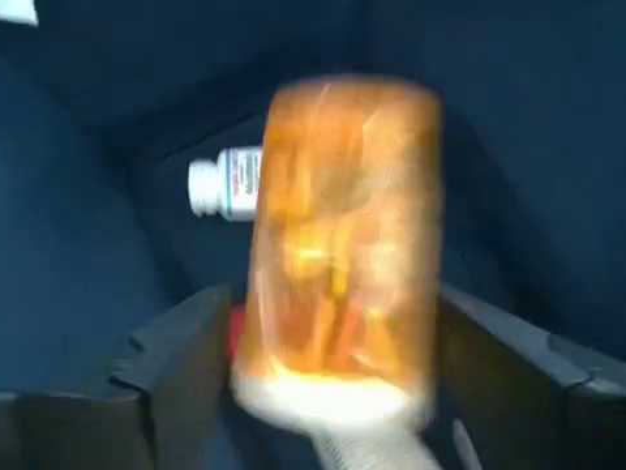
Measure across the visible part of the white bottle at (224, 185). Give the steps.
Real size ≈ 5.0 cm
Opposite edges: (224, 150), (224, 217)
Size in pixels = 217 − 150 = 67 px
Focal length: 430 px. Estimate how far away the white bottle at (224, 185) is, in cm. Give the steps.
Depth = focal length × real size / size in pixels = 430 × 5.0 / 67 = 32.1 cm
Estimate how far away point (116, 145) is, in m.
0.309
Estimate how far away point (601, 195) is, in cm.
22.4
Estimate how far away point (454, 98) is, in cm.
28.4
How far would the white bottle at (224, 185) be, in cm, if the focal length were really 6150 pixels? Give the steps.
Depth = focal length × real size / size in pixels = 6150 × 5.0 / 67 = 459.0 cm
